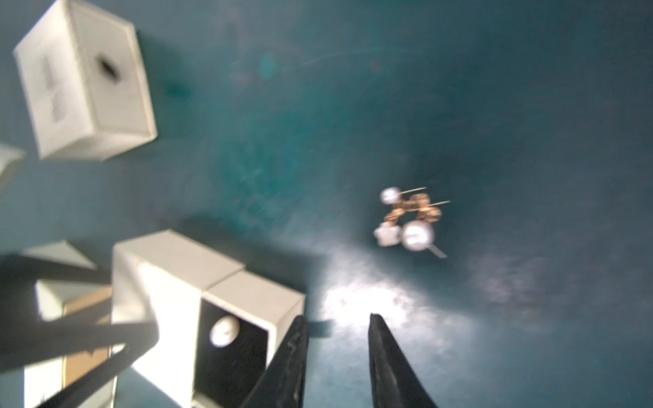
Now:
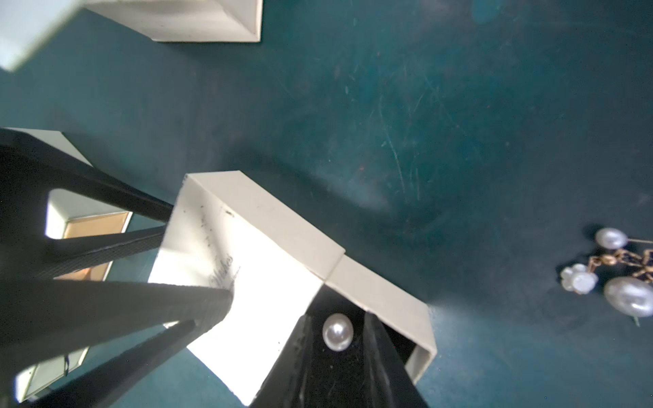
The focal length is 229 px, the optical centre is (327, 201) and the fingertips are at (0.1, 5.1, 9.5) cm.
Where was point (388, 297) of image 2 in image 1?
[262, 295]
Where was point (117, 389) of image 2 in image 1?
[78, 392]
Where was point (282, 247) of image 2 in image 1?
[177, 272]
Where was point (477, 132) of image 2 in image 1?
[290, 150]
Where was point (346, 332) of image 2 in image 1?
[229, 330]
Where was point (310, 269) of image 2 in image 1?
[195, 286]
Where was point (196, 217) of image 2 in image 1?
[124, 273]
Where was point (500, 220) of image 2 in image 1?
[326, 208]
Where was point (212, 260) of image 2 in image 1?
[140, 302]
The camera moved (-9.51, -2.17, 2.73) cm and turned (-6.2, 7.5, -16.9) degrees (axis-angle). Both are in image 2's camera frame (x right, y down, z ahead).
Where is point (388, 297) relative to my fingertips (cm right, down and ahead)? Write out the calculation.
Match in image 1: (262, 295)
Lens distortion: small
Corrected for the turn = (262, 295) rotated by (6.2, -7.5, 16.9) degrees = (209, 244)
Parallax in x = 209 − 388 = -179 px
Pixels from centre = 209 − 327 = -118 px
Depth = (focal length × move right − pixels from centre × move ahead) ÷ parallax = (229 × (-9.51) − (-118) × 2.73) ÷ (-179) = (-2177.79 − (-322.14)) ÷ (-179) = -1855.65 ÷ (-179) = 10.4 cm
Right of the camera ≈ 2.8 cm
Down from the camera ≈ 4.1 cm
From the fingertips = (right, down, depth) − fingertips = (2.8, 4.1, 10.4) − (0.1, 5.1, 9.5) = (2.7, -1.0, 0.9) cm
Between the fingers? maybe
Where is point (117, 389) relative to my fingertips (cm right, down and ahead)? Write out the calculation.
Match in image 1: (78, 392)
Lens distortion: small
Corrected for the turn = (78, 392) rotated by (6.2, -7.5, 16.9) degrees = (-26, 293)
Parallax in x = -26 − 117 = -143 px
Pixels from centre = -26 − 327 = -353 px
Depth = (focal length × move right − pixels from centre × move ahead) ÷ parallax = (229 × (-9.51) − (-353) × 2.73) ÷ (-143) = (-2177.79 − (-963.69)) ÷ (-143) = -1214.1 ÷ (-143) = 8.5 cm
Right of the camera ≈ -7.9 cm
Down from the camera ≈ 6.6 cm
From the fingertips = (right, down, depth) − fingertips = (-7.9, 6.6, 8.5) − (0.1, 5.1, 9.5) = (-8.0, 1.5, -1.0) cm
Between the fingers? no
